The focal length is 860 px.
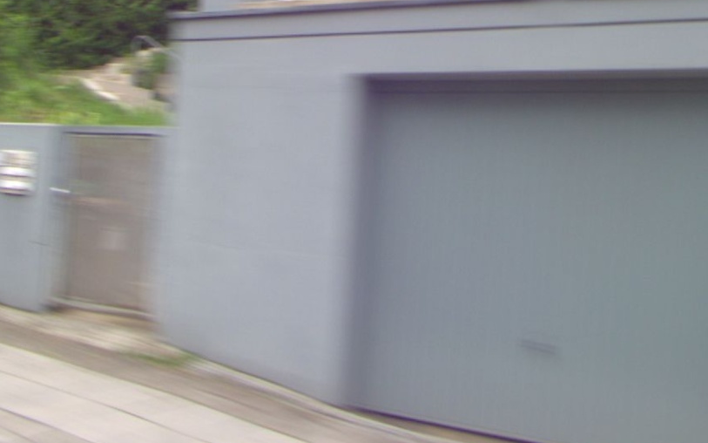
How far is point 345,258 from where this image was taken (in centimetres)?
579

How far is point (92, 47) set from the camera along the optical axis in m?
14.2

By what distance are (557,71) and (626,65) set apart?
397mm

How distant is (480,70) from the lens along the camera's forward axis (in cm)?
530

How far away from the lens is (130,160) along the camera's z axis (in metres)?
6.74

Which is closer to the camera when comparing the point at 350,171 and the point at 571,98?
the point at 571,98

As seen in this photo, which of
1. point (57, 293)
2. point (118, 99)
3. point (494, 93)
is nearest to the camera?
point (494, 93)

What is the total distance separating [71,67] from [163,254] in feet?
27.9

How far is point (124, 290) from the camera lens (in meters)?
6.77

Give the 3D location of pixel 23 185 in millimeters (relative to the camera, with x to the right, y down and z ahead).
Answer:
(-2810, -298, 7254)

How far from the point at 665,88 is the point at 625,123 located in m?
0.29

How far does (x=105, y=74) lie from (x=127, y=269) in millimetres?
7280

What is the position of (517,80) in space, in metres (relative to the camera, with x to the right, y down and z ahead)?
(1.02, -0.85, 5.34)

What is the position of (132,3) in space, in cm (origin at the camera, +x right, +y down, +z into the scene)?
(-393, -372, 1503)

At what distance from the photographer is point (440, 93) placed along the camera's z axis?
571 cm

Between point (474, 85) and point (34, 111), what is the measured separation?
623 cm

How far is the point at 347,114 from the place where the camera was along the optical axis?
5.76 meters

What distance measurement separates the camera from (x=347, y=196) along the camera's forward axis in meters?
5.76

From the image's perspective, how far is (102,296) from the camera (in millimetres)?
6915

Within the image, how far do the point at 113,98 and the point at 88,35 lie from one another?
11.0ft

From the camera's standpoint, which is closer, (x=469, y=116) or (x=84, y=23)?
(x=469, y=116)

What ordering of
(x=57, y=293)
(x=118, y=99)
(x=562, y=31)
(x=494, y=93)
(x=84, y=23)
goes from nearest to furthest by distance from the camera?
(x=562, y=31), (x=494, y=93), (x=57, y=293), (x=118, y=99), (x=84, y=23)
